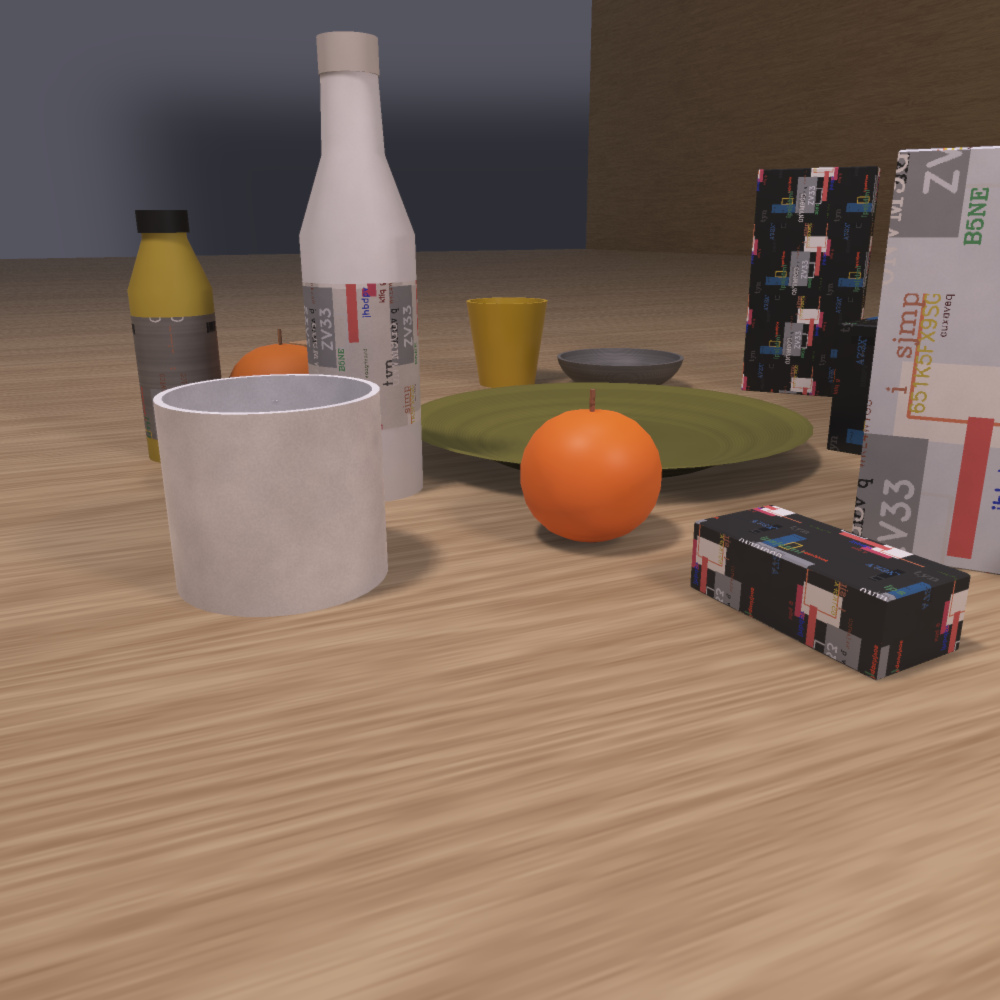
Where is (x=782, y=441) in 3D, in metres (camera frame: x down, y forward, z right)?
(-0.035, 0.528, 0.171)

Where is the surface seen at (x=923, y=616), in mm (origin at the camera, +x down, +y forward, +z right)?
(38, 288, 140)

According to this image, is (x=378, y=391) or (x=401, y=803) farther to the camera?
(x=378, y=391)

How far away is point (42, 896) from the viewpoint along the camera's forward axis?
195 mm

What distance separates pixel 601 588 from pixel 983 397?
0.17 meters

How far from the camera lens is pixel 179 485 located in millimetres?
329

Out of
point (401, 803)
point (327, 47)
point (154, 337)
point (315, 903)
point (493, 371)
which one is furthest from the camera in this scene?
point (493, 371)

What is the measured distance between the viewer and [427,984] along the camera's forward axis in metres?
0.17

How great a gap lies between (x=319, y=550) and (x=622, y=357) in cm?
55.9

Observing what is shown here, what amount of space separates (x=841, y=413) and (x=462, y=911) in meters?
0.46

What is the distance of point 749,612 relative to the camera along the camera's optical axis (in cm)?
33.0

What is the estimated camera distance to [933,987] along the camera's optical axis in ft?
0.56

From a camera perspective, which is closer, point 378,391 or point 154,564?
point 378,391

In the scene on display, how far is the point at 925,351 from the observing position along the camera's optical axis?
1.179 ft

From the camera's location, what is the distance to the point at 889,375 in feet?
1.21

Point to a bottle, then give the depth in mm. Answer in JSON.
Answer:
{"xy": [170, 313], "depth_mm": 524}

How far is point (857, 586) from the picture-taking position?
0.28m

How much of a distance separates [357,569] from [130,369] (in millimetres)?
680
